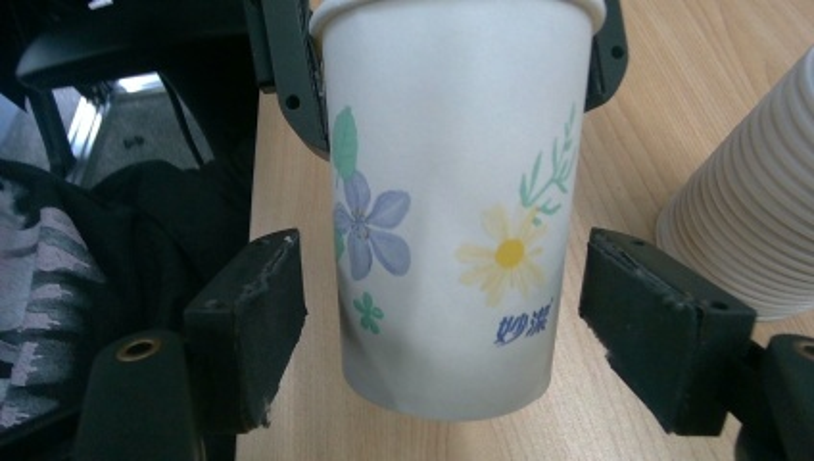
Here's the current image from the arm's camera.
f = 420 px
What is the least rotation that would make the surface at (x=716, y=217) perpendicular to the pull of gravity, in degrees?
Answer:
89 deg.
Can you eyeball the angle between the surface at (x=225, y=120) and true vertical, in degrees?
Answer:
3 deg.
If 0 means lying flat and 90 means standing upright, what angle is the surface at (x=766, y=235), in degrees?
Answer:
89 deg.
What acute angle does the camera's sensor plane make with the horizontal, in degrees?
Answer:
30 deg.
